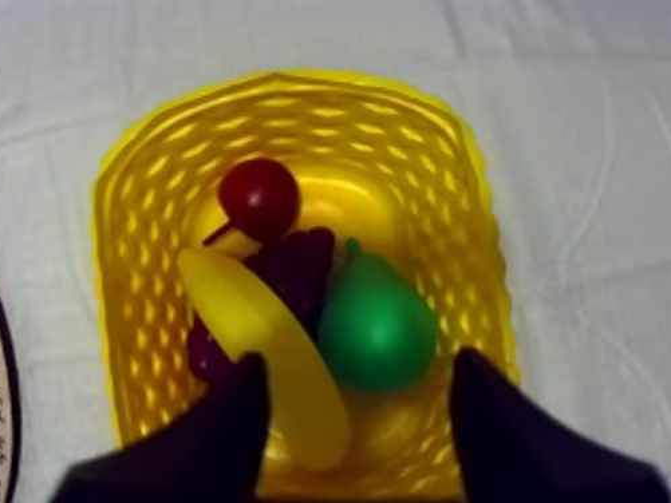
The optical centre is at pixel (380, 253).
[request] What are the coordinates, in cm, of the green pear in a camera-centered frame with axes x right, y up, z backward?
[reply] (-0.2, -3.7, -25.9)
